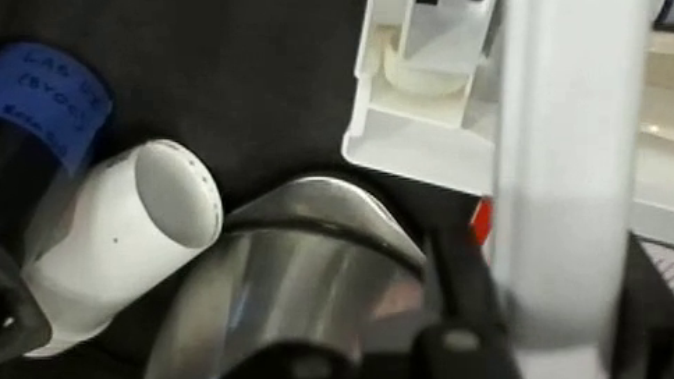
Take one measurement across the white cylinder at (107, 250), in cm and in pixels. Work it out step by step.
Actual span ≈ 5.3 cm
Edge pixels: (72, 205), (143, 296)
Span in pixels = sqrt((143 - 72)^2 + (296 - 205)^2) = 115 px
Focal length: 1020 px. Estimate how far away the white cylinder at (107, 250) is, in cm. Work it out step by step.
Distance from the camera = focal length * actual span / span in pixels = 1020 * 5.3 / 115 = 47.0 cm
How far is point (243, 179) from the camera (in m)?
0.489
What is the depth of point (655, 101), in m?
0.364
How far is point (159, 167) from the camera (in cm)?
46.3
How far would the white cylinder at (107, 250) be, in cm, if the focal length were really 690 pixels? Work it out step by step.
Distance from the camera = focal length * actual span / span in pixels = 690 * 5.3 / 115 = 31.8 cm
